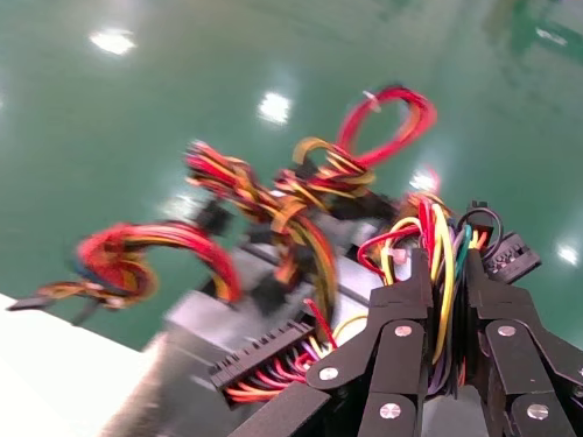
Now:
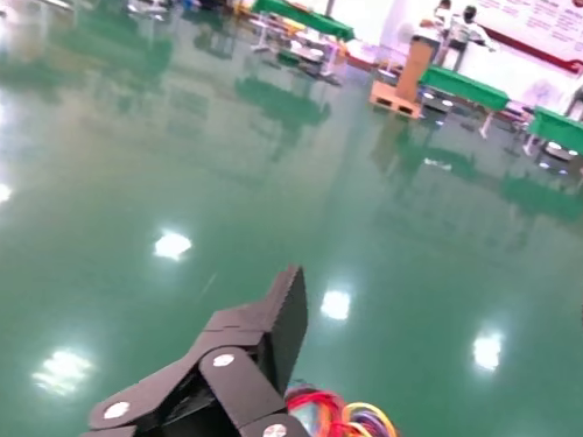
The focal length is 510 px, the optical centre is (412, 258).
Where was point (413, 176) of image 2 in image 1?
[524, 52]
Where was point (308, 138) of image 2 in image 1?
out of view
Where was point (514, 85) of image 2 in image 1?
out of view
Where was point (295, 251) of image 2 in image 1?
[396, 116]
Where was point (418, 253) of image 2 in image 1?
[515, 129]
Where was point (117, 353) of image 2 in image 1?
hidden
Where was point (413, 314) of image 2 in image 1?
[501, 185]
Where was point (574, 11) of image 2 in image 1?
out of view
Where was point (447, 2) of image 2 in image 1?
out of view
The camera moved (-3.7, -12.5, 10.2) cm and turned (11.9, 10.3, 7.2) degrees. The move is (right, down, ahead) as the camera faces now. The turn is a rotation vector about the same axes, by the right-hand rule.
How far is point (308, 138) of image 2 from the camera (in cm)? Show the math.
Match in image 1: out of view, so can't triangulate
Depth by eye ≈ 397.6 cm
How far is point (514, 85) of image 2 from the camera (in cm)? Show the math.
Match in image 1: out of view, so can't triangulate
Depth by eye ≈ 680.4 cm
